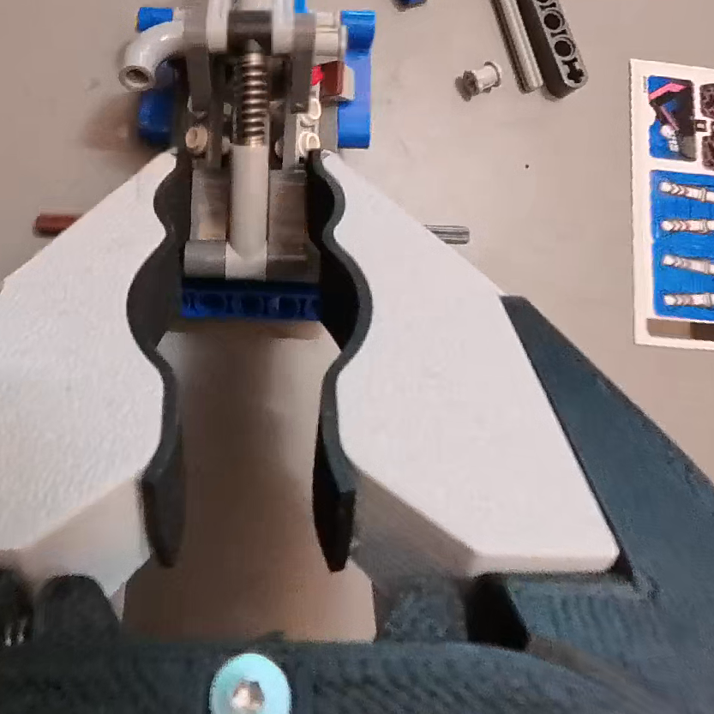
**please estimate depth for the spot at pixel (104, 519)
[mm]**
69 millimeters

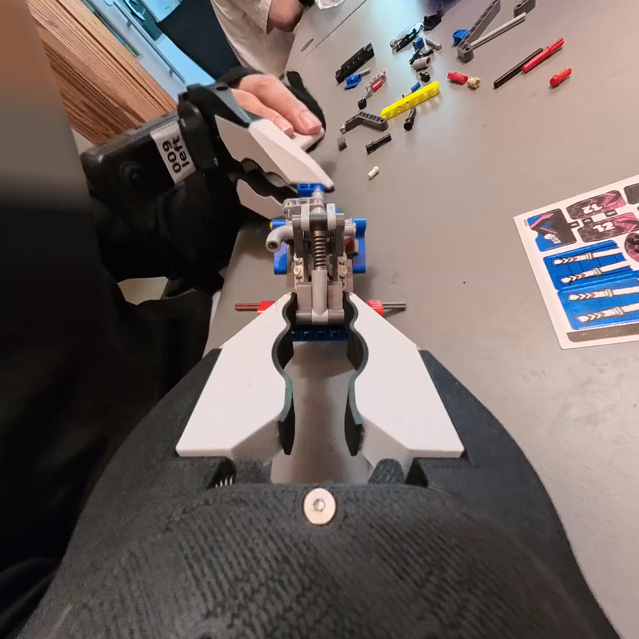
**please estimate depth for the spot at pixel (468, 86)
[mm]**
221 millimeters

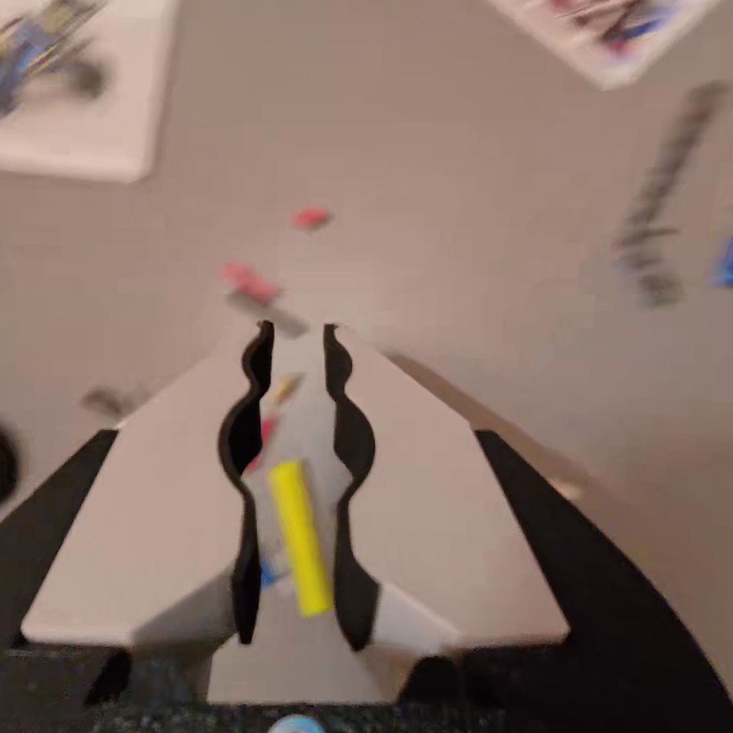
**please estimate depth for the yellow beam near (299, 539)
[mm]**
187 millimeters

